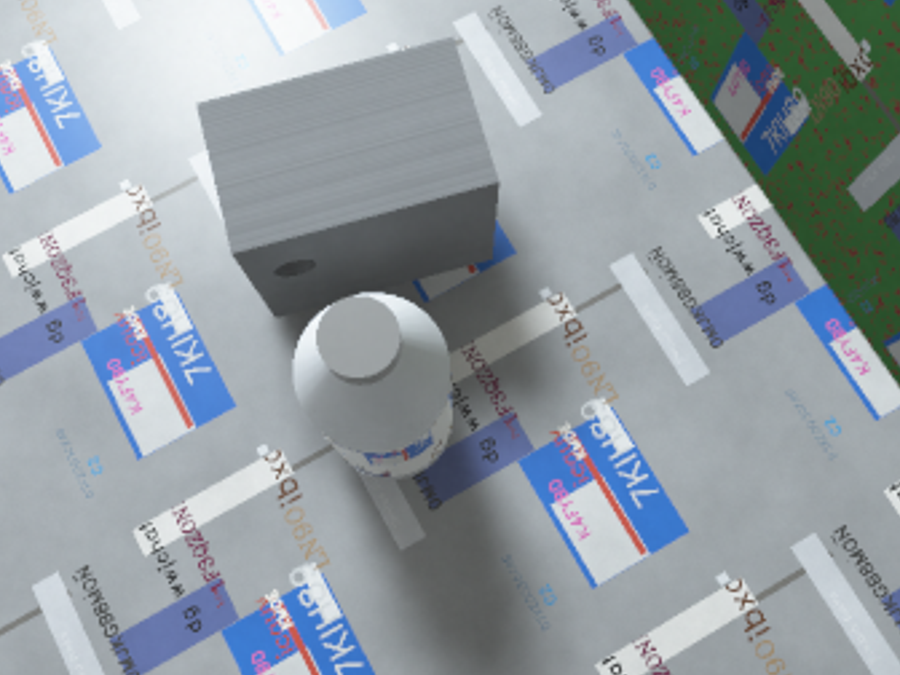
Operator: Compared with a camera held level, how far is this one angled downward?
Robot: 76°
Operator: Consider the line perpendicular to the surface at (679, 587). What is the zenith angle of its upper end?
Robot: 0°
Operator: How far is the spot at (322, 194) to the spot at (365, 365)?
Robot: 11.8 centimeters
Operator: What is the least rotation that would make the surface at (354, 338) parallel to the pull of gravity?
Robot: 90°
